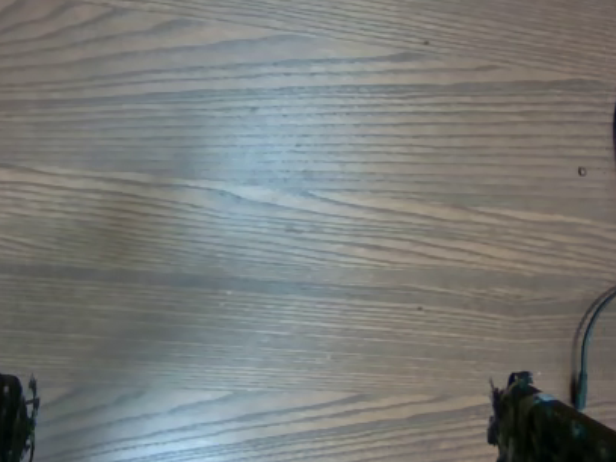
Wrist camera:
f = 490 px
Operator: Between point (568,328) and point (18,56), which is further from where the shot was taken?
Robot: point (568,328)
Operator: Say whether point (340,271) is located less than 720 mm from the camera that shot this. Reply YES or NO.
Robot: YES
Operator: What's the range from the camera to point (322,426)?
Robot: 405 mm
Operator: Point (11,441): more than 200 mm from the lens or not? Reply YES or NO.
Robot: NO
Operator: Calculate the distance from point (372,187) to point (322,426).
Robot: 200 mm
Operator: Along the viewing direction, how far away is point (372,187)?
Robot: 403 mm
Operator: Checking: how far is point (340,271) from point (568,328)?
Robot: 220 mm
